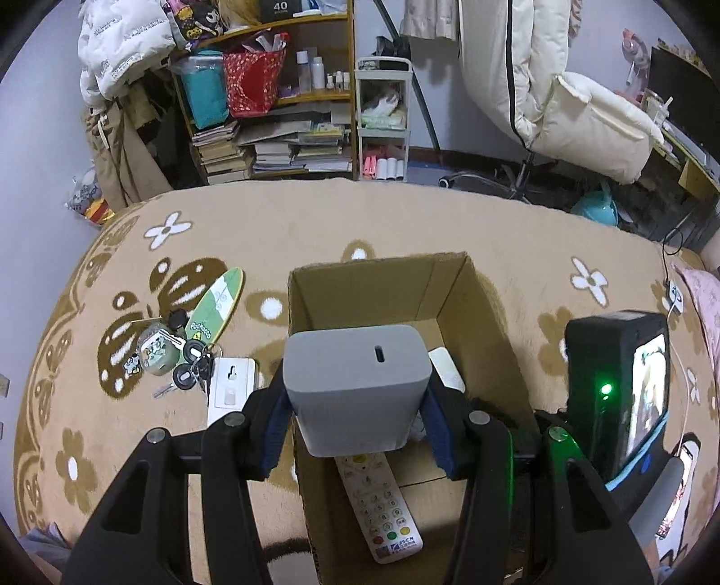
Estimate the distance from the camera to the point at 270,279. Measure in cm. Roughly is fine.
around 34 centimetres
Quick one: depth of the point at 167,176 (cm)? Roughly is fine.
around 100 centimetres
What's the distance to the point at 188,442 from the camera position (cm)? Roughly is fine.
around 6 centimetres
I want the one farther from the camera, the point at 149,141 or the point at 528,373.
the point at 149,141
Let me check the distance from the point at 167,176 to the point at 528,373. Measure in cm. Roughly is fine.
around 146 centimetres
Can you tell how far the point at 276,291 is from the camera (cm)? Roughly is fine.
around 33 centimetres
How far apart, point to point, are the point at 149,141 and the point at 188,442 (cm)? Roughly is fine.
around 135 centimetres
